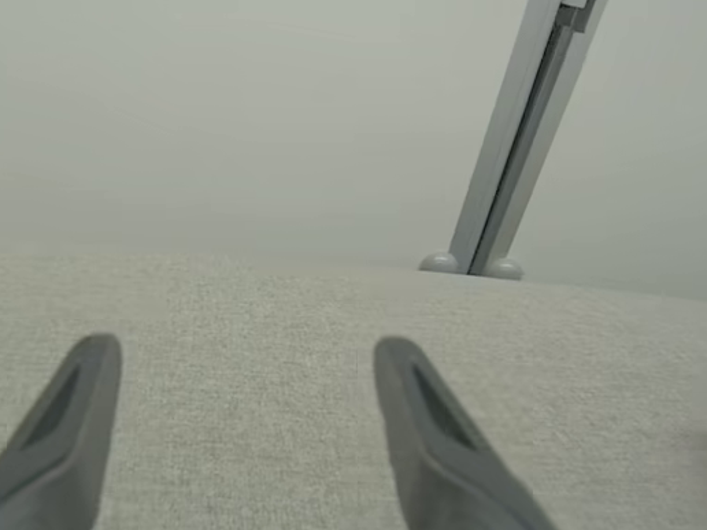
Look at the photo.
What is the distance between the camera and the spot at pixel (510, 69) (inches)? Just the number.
25.5
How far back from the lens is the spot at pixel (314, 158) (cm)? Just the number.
65.7
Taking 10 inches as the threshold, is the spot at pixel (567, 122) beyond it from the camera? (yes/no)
yes
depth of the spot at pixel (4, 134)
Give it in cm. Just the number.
59.9
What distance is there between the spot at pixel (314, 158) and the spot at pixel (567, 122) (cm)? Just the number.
24.4
